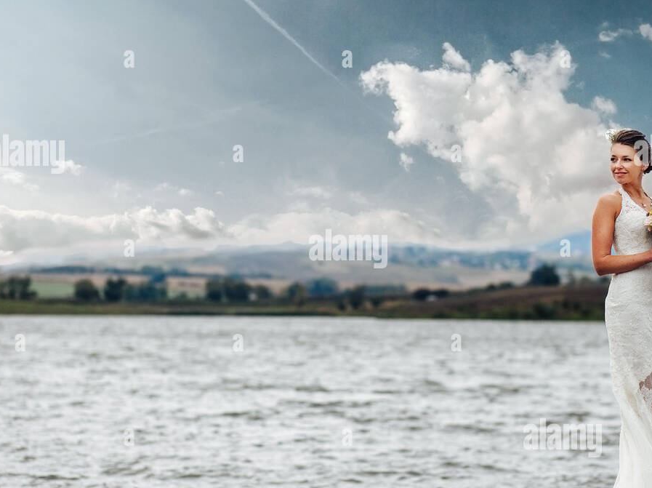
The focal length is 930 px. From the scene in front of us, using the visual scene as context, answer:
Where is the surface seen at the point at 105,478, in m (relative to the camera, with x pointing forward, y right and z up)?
(17.89, -4.27, -4.52)

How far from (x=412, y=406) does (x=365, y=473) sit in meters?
16.3

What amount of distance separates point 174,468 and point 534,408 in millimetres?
18917

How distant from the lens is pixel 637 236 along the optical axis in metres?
6.64

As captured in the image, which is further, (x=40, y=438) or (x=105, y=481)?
(x=40, y=438)

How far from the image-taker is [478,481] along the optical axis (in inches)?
707

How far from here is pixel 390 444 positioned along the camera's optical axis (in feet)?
77.6

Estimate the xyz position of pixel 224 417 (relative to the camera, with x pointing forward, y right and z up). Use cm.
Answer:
(2985, -326, -560)

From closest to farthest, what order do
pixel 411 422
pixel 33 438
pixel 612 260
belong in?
pixel 612 260 → pixel 33 438 → pixel 411 422

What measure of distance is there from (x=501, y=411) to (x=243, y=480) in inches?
700

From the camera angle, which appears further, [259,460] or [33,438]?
[33,438]

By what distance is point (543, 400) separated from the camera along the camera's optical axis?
38181 millimetres

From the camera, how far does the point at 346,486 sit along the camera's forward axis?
16.9 m

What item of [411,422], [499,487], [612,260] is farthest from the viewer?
[411,422]

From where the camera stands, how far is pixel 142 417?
29.9 metres

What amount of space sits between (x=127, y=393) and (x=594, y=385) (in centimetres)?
2350

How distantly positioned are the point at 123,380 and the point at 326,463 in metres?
28.5

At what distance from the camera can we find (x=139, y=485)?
55.7 feet

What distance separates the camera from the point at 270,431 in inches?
1012

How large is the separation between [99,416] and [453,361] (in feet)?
139

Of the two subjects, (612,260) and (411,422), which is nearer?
(612,260)

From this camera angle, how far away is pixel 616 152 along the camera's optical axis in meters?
6.82

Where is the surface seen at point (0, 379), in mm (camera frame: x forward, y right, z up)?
(47788, -16687, -6940)
